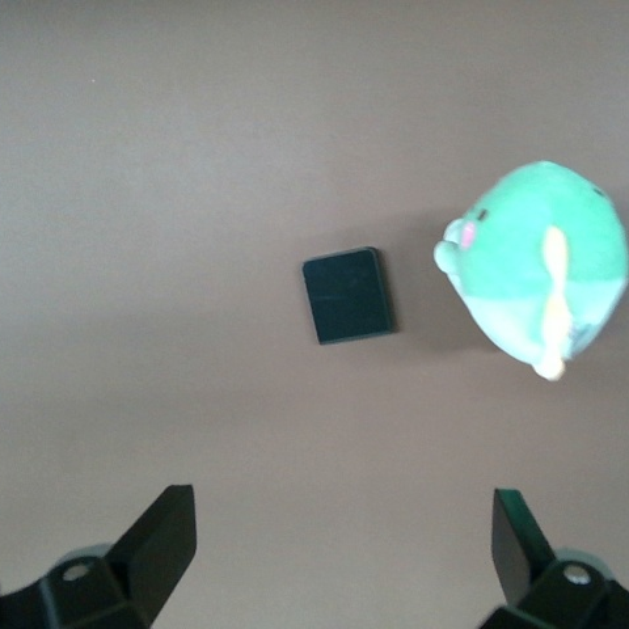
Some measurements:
[request] Does aligning the hand with the green plush dinosaur involve moving right? Yes or no?
[reply] Yes.
[request] how far ahead along the gripper direction is the green plush dinosaur
Roughly is fine.
[reply] 13 centimetres.
